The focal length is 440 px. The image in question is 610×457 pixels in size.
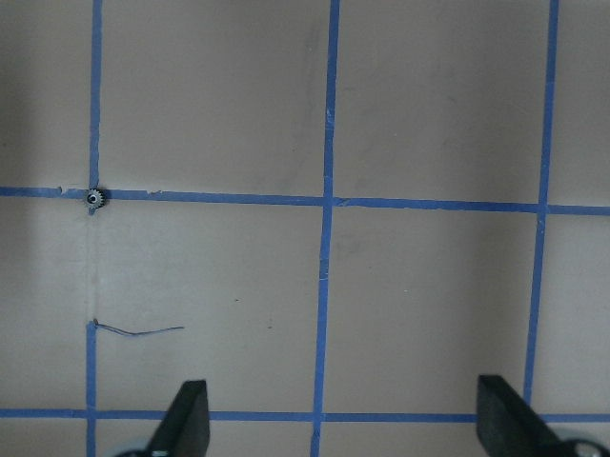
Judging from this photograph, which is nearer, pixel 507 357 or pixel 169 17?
pixel 169 17

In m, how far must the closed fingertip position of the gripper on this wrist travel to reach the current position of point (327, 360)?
0.339

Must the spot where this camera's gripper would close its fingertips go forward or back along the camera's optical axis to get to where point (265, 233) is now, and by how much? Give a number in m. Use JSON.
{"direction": "forward", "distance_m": 0.313}

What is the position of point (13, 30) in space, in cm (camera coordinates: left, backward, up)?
(30.2, -44.5, 19.9)

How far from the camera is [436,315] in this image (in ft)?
1.605

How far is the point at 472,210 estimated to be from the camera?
0.483m

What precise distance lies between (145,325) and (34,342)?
11.8cm

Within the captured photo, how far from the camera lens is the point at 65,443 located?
18.82 inches

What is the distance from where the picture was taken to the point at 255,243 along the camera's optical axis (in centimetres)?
47.3

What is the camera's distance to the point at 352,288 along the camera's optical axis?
482mm

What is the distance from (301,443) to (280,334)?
0.415 feet

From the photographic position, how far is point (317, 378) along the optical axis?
0.487 m

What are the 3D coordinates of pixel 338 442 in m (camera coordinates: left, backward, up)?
(-0.031, -0.494, -0.243)

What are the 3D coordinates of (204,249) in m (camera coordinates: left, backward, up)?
(0.114, -0.471, -0.026)

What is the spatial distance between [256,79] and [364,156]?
5.48 inches

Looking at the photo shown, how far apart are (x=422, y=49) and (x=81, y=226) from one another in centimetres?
40.6

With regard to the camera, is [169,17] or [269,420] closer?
[169,17]

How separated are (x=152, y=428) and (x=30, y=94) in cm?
37.7

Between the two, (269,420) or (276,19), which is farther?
(269,420)

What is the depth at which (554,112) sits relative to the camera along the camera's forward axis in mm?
480

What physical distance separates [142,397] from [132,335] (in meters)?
0.070

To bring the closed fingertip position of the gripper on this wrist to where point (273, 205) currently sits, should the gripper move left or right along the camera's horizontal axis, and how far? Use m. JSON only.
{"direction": "left", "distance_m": 0.051}

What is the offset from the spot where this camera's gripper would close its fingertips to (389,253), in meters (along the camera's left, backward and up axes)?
(-0.075, -0.322, 0.029)

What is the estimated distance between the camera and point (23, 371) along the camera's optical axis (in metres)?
0.470

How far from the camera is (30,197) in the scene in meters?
0.458
